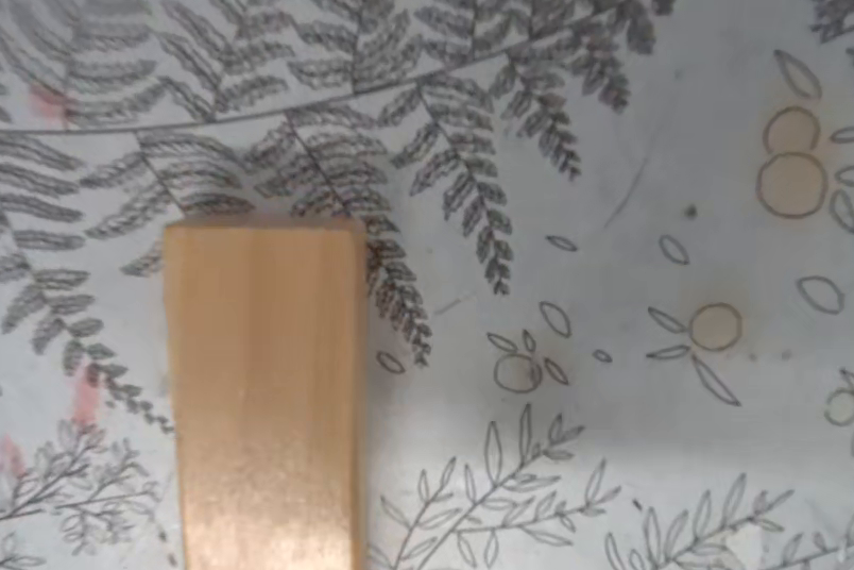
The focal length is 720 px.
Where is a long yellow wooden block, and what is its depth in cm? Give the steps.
Pixel: (261, 285)
Edge pixels: (180, 489), (359, 489)
Apparent size = 359 − 180 = 179 px
True size ≈ 2.9 cm
Distance = focal length × true size ÷ apparent size = 720 × 2.9 ÷ 179 = 11.7 cm
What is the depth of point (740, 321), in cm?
12.1
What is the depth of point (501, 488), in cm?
13.0
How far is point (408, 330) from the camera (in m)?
0.12
